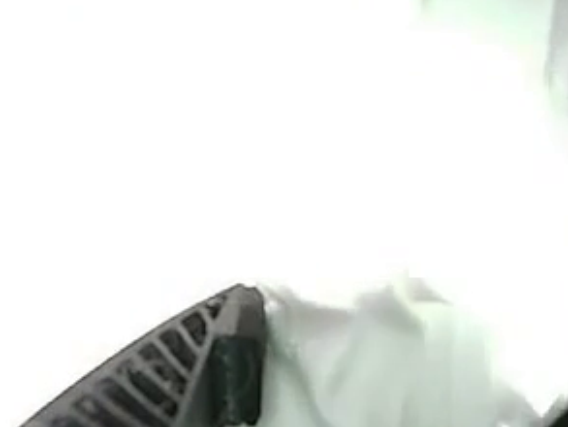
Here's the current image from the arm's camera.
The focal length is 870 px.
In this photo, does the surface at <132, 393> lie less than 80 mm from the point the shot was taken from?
No
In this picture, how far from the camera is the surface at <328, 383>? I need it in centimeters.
12.2 cm
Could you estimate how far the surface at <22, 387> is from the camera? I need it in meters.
0.123 m
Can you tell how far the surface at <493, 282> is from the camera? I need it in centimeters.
11.8 cm
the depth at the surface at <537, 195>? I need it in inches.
4.6 in
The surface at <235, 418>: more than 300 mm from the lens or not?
No
